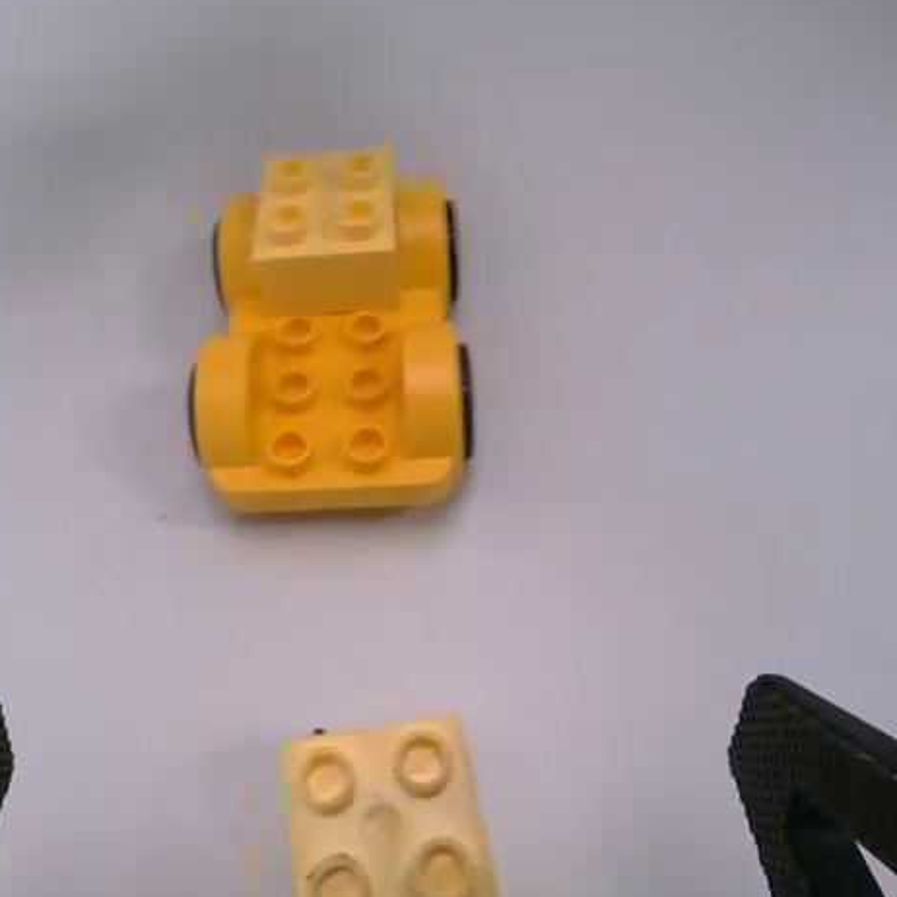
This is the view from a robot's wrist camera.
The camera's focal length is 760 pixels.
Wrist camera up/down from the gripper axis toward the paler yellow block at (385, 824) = down
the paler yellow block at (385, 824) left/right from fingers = right by 0.2 centimetres
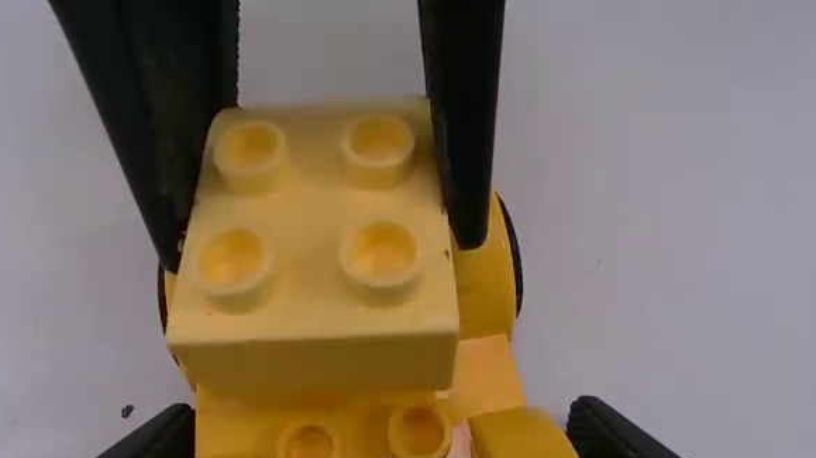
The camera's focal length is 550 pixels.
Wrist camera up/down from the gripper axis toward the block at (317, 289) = up
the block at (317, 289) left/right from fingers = left by 0.8 centimetres
